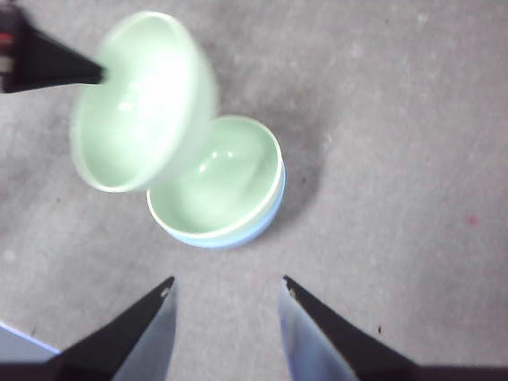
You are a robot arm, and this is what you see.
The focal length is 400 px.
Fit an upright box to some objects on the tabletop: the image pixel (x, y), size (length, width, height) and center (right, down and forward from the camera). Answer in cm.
1. light blue bowl: [241, 238]; [11.8, 3.6, 6.3]; [-1.0, 3.9, 38.6] cm

